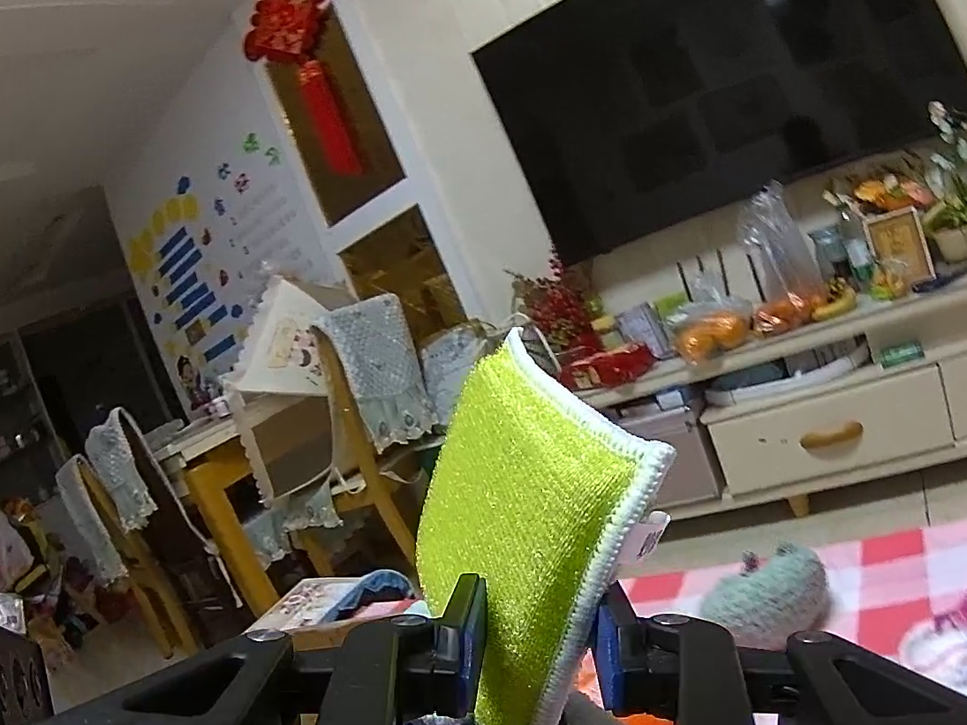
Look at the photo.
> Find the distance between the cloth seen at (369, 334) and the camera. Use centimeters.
175.3 cm
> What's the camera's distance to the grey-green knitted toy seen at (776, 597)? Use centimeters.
39.3 cm
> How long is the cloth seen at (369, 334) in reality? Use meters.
0.412 m
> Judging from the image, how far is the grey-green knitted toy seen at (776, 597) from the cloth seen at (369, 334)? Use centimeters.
155.1 cm
